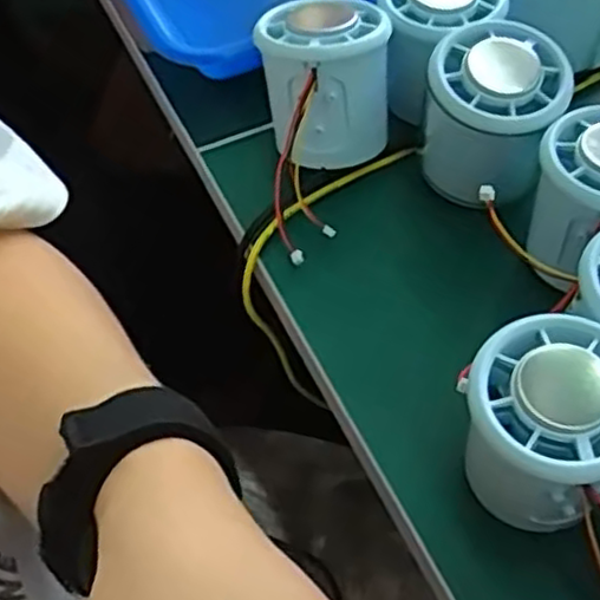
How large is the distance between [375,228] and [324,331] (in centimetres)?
5.9

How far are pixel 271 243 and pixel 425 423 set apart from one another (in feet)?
0.349

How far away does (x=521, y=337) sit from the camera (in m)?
0.250

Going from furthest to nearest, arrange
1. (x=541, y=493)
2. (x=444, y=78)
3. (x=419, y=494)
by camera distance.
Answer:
(x=444, y=78) → (x=419, y=494) → (x=541, y=493)

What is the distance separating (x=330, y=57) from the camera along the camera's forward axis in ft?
1.055

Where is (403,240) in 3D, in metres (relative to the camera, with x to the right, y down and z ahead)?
(0.045, -0.025, 0.342)

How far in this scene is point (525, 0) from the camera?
0.375 metres

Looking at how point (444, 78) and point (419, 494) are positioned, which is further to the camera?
point (444, 78)

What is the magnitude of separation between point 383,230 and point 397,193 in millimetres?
24

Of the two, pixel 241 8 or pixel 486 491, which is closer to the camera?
pixel 486 491

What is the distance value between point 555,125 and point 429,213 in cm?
7.2

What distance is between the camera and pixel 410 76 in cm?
35.9

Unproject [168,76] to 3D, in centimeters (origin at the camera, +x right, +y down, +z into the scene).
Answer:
(-6.4, -11.1, 41.5)

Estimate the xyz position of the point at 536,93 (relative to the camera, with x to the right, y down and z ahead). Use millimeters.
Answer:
(92, -80, 306)

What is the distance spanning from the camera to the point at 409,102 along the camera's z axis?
0.374 meters

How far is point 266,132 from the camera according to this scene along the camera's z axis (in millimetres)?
387

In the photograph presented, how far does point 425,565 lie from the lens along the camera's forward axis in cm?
26.6

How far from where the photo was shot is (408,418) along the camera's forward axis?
11.30 inches

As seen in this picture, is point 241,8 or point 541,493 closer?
point 541,493

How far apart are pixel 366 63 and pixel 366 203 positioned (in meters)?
0.060

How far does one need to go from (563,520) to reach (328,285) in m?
0.132

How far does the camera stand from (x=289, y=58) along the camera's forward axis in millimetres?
327

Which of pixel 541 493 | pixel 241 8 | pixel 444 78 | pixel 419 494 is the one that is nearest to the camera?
pixel 541 493
